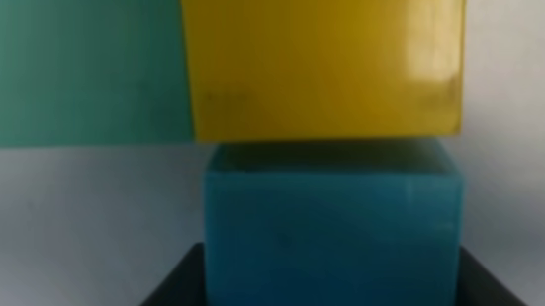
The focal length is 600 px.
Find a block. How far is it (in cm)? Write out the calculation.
Position in the image: (333, 236)
Endpoints: (206, 246), (458, 246)
Apparent size = 458 − 206 = 252 px
Actual size ≈ 3.9 cm
Depth = focal length × actual size / apparent size = 600 × 3.9 / 252 = 9.3 cm
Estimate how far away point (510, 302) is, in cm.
8.9
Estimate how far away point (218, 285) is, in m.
0.095
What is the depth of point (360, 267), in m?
0.093
